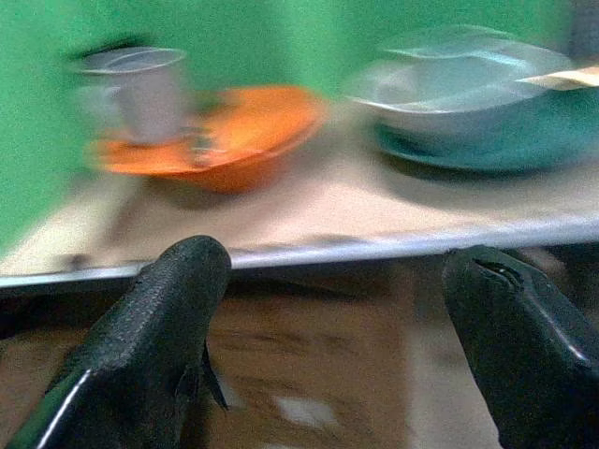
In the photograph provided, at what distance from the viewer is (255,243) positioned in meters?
0.33

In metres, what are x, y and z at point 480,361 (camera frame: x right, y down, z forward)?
(0.038, 0.029, 0.082)

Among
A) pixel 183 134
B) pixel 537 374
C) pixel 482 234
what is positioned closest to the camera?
pixel 537 374

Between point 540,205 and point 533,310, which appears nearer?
point 533,310

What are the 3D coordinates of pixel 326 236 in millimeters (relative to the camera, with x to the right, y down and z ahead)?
(18, 8, 314)

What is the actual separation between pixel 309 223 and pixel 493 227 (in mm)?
143

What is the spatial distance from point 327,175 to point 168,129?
159 millimetres

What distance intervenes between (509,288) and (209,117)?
385mm

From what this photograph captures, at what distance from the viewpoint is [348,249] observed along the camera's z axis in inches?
11.74

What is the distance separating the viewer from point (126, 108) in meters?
0.33

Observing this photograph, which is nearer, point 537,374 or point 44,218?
point 537,374

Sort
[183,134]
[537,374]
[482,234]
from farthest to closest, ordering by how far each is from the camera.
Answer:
1. [183,134]
2. [482,234]
3. [537,374]

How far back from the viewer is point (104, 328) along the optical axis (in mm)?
63

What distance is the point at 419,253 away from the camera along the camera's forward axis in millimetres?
283

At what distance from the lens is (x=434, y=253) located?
28.1 centimetres

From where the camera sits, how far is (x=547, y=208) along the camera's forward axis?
0.28 m

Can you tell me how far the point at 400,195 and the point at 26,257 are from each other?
1.236 ft

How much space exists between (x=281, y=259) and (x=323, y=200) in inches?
3.03

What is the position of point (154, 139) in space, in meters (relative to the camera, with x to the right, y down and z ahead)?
(-0.139, -0.080, 0.356)

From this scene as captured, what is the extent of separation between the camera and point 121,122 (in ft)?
1.11

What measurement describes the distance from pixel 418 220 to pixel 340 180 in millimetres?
96

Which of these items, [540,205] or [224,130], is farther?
[224,130]

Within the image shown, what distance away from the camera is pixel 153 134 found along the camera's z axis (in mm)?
354
